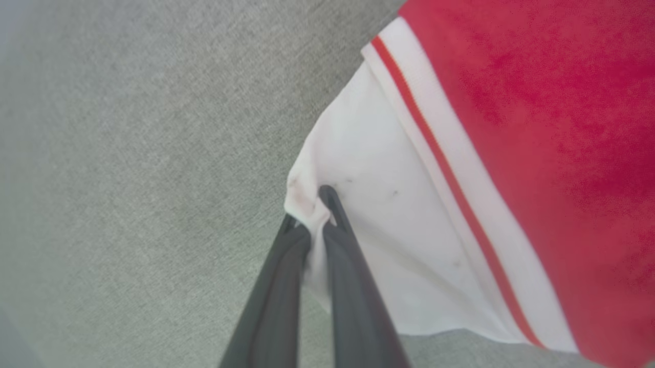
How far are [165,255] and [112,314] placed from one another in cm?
6.8

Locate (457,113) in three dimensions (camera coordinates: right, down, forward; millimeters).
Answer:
(49, -23, 93)

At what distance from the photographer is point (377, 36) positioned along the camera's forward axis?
0.317ft

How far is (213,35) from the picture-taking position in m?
0.11

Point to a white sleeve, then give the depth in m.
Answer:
(378,214), 0.104 m

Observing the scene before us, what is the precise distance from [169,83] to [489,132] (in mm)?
144

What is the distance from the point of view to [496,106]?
3.57 inches

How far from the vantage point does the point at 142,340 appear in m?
0.15

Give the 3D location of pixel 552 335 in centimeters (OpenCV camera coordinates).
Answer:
(9.3, 6.6, 9.6)

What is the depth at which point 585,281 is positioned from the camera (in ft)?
0.29

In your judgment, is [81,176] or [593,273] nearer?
[593,273]

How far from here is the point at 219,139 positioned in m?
0.12

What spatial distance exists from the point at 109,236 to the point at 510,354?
0.22 meters

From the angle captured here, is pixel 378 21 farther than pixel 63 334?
No

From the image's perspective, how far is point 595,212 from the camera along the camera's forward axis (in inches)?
3.40

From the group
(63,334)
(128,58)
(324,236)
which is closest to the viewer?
(324,236)

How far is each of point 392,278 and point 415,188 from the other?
0.04 metres

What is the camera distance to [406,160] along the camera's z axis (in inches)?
3.96
